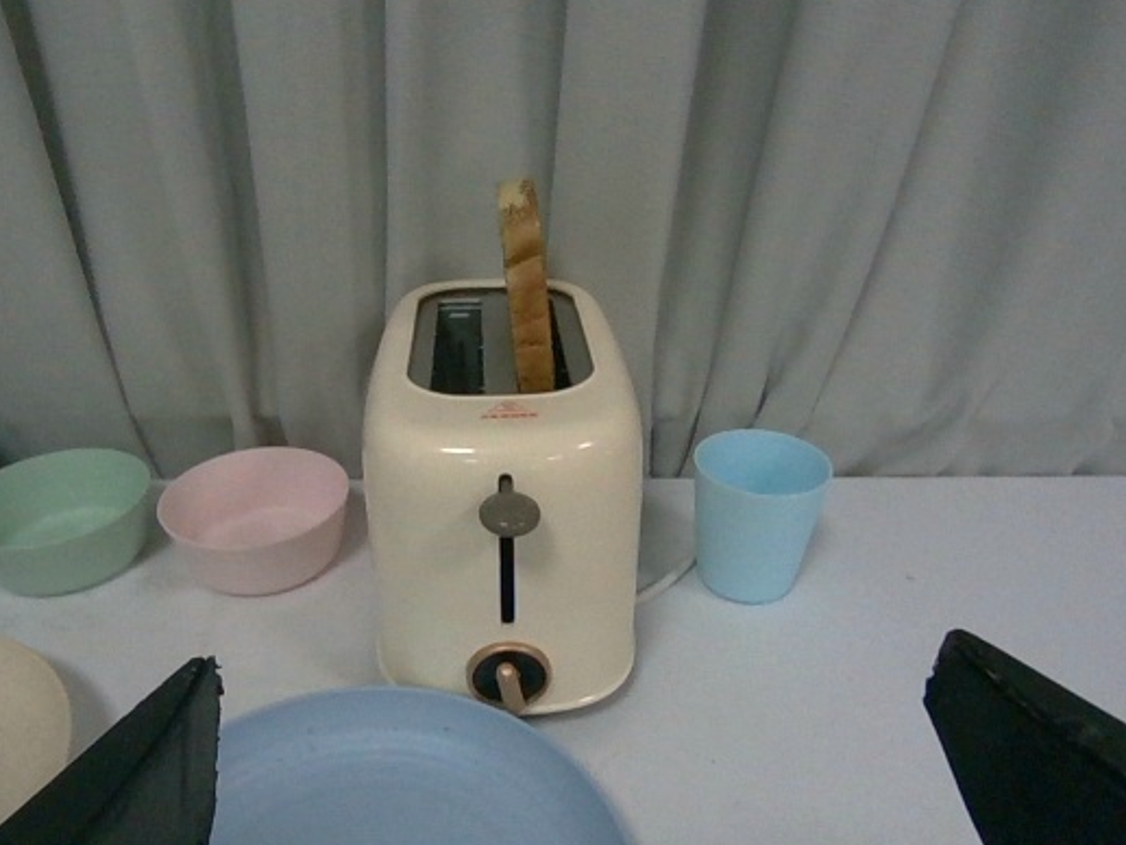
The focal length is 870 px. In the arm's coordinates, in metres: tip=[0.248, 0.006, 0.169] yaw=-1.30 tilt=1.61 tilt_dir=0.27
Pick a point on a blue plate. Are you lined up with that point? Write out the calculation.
Blue plate: pixel (404, 833)
Spot straight below the gripper: below the image
Gap right in the image ≈ -0.044 m
Gap up in the image ≈ 0.178 m
Image right, in the arm's axes = (cos(yaw), sin(yaw)) = (cos(-1.30), sin(-1.30)) = (0.267, -0.964)
Image up, in the arm's axes = (-sin(yaw), cos(yaw)) = (0.964, 0.267)
Move = gap right × image right + gap up × image up = -0.044 × (0.267, -0.964) + 0.178 × (0.964, 0.267) = (0.160, 0.090) m
New position = tip + move = (0.248, 0.006) + (0.160, 0.090) = (0.408, 0.096) m
Length of the move = √(0.160² + 0.090²) = 0.184 m
Lined up (within 0.02 m)? 0.184 ≥ 0.02, so no
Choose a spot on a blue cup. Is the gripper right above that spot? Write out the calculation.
Blue cup: pixel (752, 523)
Spot straight below the gripper: below the image
Gap right in the image ≈ 0.141 m
Gap up in the image ≈ 0.330 m
Image right, in the arm's axes = (cos(yaw), sin(yaw)) = (cos(-1.30), sin(-1.30)) = (0.267, -0.964)
Image up, in the arm's axes = (-sin(yaw), cos(yaw)) = (0.964, 0.267)
Move = gap right × image right + gap up × image up = 0.141 × (0.267, -0.964) + 0.330 × (0.964, 0.267) = (0.356, -0.048) m
New position = tip + move = (0.248, 0.006) + (0.356, -0.048) = (0.604, -0.042) m
Length of the move = √(0.356² + (-0.048)²) = 0.359 m
Lined up (within 0.02 m)? 0.359 ≥ 0.02, so no
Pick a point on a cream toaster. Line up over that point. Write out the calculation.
Cream toaster: pixel (504, 491)
Spot straight below the gripper: below the image
Gap right in the image ≈ 0.003 m
Gap up in the image ≈ 0.230 m
Image right, in the arm's axes = (cos(yaw), sin(yaw)) = (cos(-1.30), sin(-1.30)) = (0.267, -0.964)
Image up, in the arm's axes = (-sin(yaw), cos(yaw)) = (0.964, 0.267)
Move = gap right × image right + gap up × image up = 0.003 × (0.267, -0.964) + 0.230 × (0.964, 0.267) = (0.223, 0.059) m
New position = tip + move = (0.248, 0.006) + (0.223, 0.059) = (0.471, 0.065) m
Length of the move = √(0.223² + 0.059²) = 0.231 m
Lined up before moving (within 0.02 m)? 0.231 ≥ 0.02, so no
